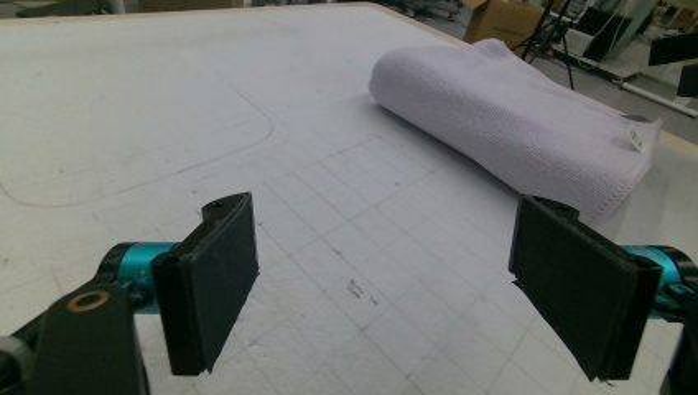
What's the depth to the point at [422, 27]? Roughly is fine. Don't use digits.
Fifty-one centimetres.
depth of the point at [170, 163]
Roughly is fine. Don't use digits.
Twenty centimetres.
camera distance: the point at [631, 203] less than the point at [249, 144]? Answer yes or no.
No.
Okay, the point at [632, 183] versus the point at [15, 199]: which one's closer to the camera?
The point at [15, 199].
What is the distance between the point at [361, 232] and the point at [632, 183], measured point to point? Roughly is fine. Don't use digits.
Fifteen centimetres.
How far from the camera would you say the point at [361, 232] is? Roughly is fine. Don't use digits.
Eighteen centimetres.
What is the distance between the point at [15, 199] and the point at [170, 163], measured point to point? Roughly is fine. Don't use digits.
Seven centimetres.
